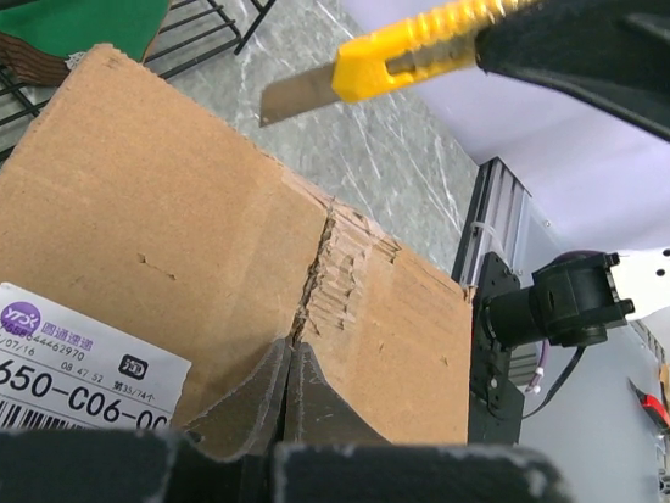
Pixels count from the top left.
The correct sideways move for the gripper to avoid the box @ (133, 210) is to the right.
To line up with the gripper, the white label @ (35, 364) should be shifted sideways, as seen in the image, to the right.
Toward the bare blade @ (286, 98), the box @ (133, 210) must move in the image in this vertical direction: up.
The bare blade lies, in relation to the box @ (133, 210), on the right side of it in the image.
For the bare blade versus the white label in the camera frame, the vertical direction is up.
Pushing the white label to the bare blade moves it, in depth from the camera, farther
